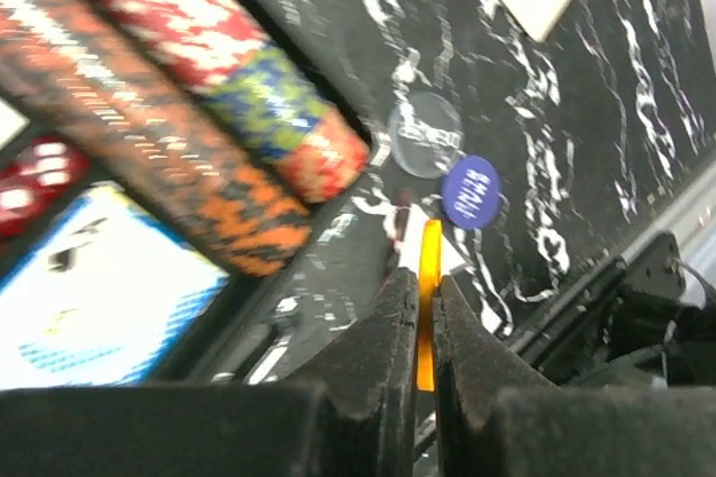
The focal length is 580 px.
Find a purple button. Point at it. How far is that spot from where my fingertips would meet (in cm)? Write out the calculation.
Where the fingertips would meet: pixel (423, 285), depth ≈ 14.9 cm
Purple button: pixel (473, 187), depth ≈ 37.3 cm
Ahead = object depth - fingertip depth = 37.3 - 14.9 = 22.4 cm
Right of the fingertips ≈ 2.8 cm
Down from the fingertips ≈ -3.6 cm
Straight-line distance = √(ahead² + right² + down²) = √(22.4² + 2.8² + (-3.6)²) = 22.9 cm
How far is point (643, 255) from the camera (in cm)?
50.1
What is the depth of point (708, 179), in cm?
56.6
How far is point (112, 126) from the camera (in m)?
0.210
